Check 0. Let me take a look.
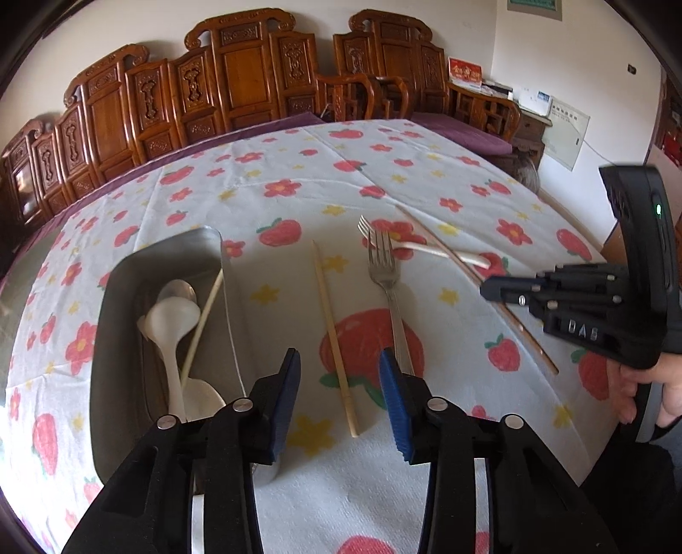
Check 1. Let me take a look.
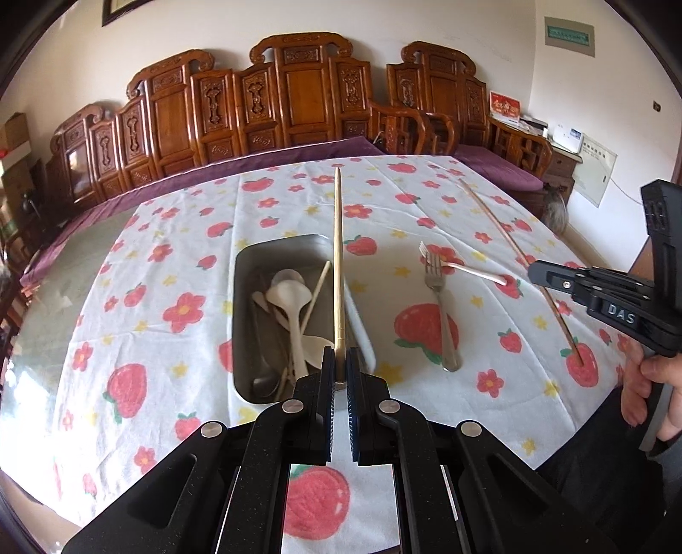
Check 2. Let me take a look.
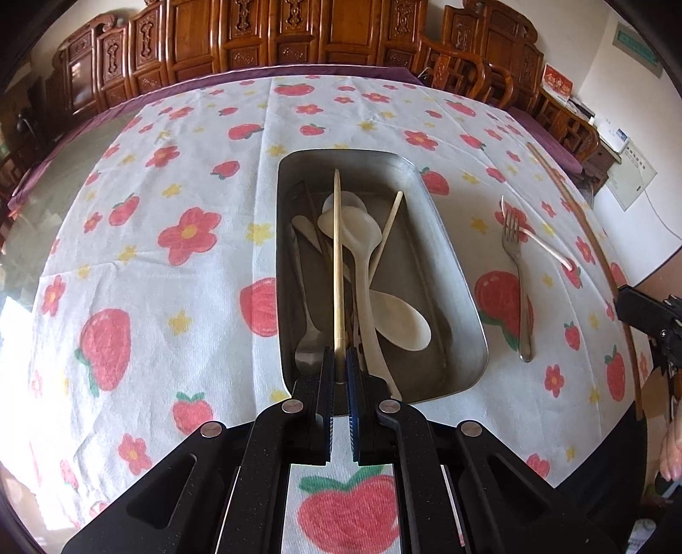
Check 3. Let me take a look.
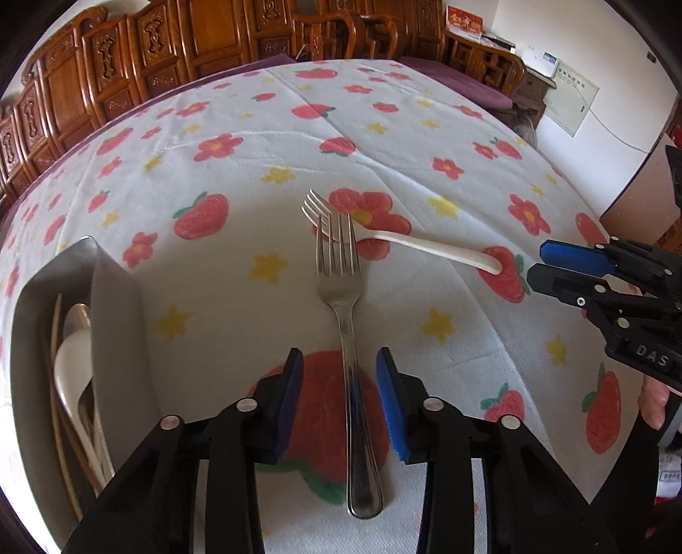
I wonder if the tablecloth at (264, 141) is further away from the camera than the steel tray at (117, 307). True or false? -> true
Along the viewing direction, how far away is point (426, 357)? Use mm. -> 142 mm or so.
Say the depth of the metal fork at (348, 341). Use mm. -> 144 mm, roughly.
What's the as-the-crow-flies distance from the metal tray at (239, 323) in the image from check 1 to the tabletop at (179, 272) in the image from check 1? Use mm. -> It comes to 200 mm.
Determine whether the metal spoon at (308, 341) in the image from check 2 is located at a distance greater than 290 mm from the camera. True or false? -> false
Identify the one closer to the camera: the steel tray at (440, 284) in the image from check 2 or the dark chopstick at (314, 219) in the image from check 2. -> Should be the steel tray.
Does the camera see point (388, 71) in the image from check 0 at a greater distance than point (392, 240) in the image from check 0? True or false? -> true
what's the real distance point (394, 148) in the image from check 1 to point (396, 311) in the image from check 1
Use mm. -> Roughly 963 mm.
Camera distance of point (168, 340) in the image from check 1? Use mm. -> It's 282 mm away.
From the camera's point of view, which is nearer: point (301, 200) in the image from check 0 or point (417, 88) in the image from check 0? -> Point (301, 200) in the image from check 0 is closer.
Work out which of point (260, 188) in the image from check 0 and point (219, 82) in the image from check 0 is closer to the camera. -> That's point (260, 188) in the image from check 0.
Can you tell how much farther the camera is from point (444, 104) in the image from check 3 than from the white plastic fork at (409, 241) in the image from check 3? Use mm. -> 148 mm.
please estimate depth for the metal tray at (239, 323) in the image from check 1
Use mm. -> Somewhere near 262 mm.
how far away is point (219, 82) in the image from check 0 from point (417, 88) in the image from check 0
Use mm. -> That's roughly 1049 mm.
